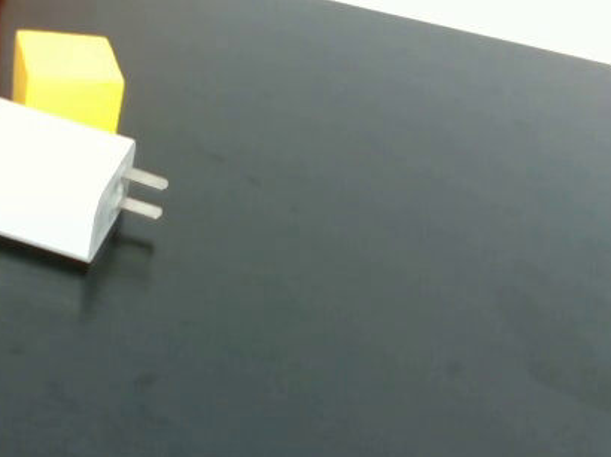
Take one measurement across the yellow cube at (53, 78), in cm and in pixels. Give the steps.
Physical size ≈ 4.9 cm
Edges: (14, 75), (124, 86)
Size in pixels = √((124 - 14)² + (86 - 75)²) = 111 px
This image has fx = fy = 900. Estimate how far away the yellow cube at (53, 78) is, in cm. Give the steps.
Distance from the camera = focal length × physical size / size in pixels = 900 × 4.9 / 111 = 39.7 cm
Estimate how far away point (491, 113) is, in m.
0.526
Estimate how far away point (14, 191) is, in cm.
33.4
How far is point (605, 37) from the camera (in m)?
0.668
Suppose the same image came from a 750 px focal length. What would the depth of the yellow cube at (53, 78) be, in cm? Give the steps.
Distance from the camera = focal length × physical size / size in pixels = 750 × 4.9 / 111 = 33.1 cm
